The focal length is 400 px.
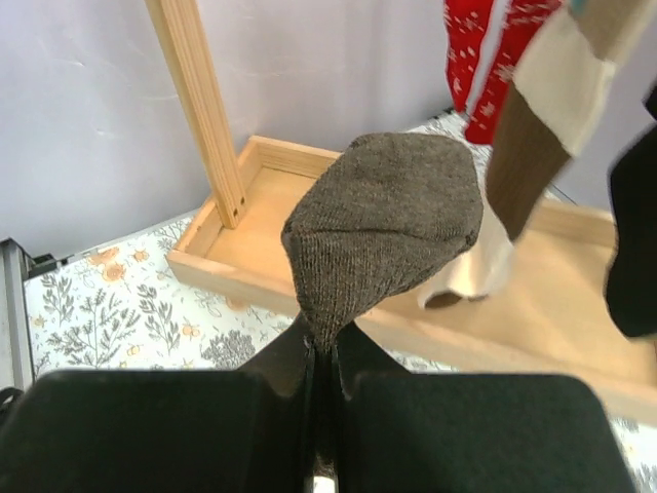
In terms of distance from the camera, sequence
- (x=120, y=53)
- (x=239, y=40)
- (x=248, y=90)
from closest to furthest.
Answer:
1. (x=120, y=53)
2. (x=239, y=40)
3. (x=248, y=90)

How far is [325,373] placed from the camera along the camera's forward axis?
0.286 ft

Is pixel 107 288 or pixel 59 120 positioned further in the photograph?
pixel 107 288

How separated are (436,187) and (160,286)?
1.532ft

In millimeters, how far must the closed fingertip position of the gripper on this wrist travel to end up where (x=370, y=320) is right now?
282

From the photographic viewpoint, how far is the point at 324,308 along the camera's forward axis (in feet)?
0.323

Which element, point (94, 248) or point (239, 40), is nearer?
point (239, 40)

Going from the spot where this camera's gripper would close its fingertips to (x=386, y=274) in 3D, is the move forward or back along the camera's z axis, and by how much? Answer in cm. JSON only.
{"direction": "back", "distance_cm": 5.1}

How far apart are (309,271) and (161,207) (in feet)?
1.869

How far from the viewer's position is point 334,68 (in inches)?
22.96

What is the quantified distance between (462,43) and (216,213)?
34.5 cm

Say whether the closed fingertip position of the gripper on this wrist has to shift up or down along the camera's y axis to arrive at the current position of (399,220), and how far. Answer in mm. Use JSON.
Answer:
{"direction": "up", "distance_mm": 27}

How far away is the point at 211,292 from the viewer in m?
0.497

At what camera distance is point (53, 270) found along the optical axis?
1.718 feet

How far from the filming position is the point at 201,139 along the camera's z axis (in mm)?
425

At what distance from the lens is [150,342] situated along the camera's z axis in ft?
1.516

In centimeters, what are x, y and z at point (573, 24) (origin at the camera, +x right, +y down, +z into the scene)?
(11.3, -10.5, 18.5)

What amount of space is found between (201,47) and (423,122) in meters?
0.441

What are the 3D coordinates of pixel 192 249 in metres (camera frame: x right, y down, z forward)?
(-0.166, -0.002, 0.489)

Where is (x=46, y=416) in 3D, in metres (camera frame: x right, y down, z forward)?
(-0.023, 0.013, 0.032)

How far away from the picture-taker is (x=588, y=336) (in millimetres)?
452

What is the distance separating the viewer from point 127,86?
18.49 inches

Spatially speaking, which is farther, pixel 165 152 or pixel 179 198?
pixel 179 198

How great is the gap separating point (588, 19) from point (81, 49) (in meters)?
0.464

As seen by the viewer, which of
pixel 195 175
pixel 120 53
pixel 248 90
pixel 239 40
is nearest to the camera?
pixel 120 53

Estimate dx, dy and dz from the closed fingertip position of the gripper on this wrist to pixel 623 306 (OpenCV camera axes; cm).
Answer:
(21.3, 2.1, 13.7)

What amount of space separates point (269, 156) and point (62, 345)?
36.1 centimetres
